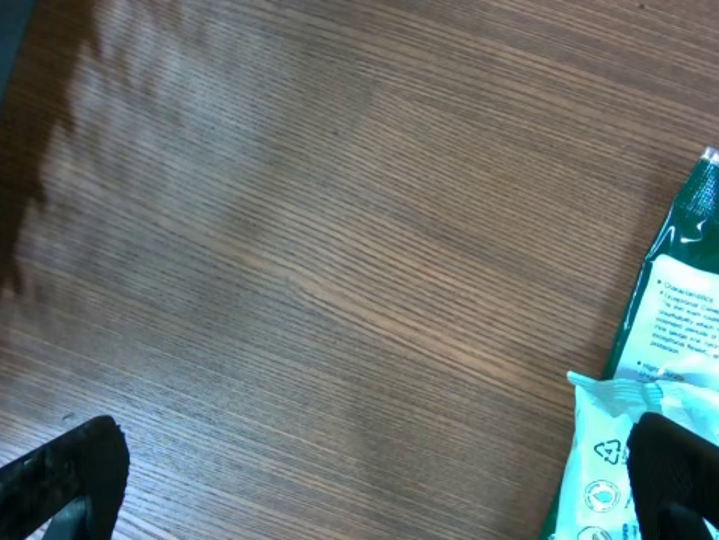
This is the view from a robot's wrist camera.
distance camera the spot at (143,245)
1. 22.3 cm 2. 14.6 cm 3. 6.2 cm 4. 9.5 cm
1
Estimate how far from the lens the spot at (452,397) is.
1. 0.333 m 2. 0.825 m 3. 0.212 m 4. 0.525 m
3
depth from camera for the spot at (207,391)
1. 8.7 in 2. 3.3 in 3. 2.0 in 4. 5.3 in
1
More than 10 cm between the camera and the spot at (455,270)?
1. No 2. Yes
2
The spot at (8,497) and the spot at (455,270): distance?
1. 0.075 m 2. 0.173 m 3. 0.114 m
2
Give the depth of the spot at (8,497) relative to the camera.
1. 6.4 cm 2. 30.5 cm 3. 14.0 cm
1
